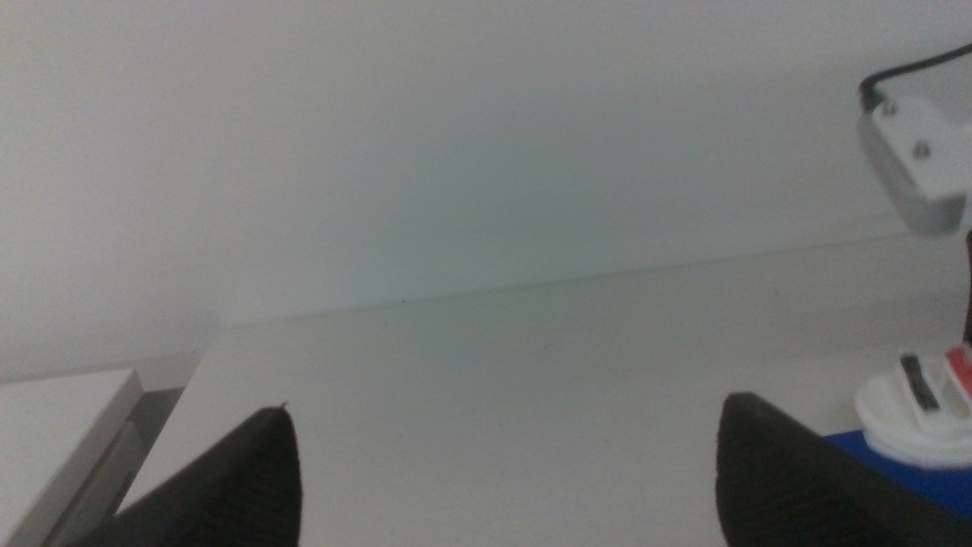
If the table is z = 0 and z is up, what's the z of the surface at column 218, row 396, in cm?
It's 0.0 centimeters up.
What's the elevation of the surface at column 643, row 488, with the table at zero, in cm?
Its height is 0.0 centimeters.
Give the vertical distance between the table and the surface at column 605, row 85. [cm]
It's 17.6 centimeters up.
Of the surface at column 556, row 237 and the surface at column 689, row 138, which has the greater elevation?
The surface at column 689, row 138 is higher.
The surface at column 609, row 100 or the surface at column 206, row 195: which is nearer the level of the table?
The surface at column 206, row 195 is lower.
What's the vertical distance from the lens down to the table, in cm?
It's 27.9 centimeters up.
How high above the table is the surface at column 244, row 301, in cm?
It's 2.1 centimeters up.
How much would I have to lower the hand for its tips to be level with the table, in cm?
The drop is 20.4 centimeters.
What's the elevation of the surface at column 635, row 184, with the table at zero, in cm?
Its height is 8.4 centimeters.
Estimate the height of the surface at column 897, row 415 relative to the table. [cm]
It's 3.3 centimeters up.
